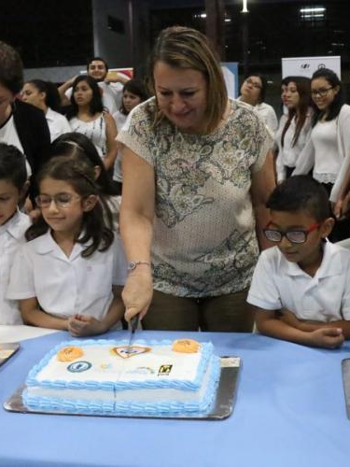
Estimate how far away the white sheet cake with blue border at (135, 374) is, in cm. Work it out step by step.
Edge pixels: (25, 379), (219, 377)
Physical size ≈ 36.7 cm
Size in the image = √((219 - 25)² + (379 - 377)²) = 194 px
Focal length ≈ 660 px
Depth = focal length · physical size / size in the image = 660 · 36.7 / 194 = 124.9 cm
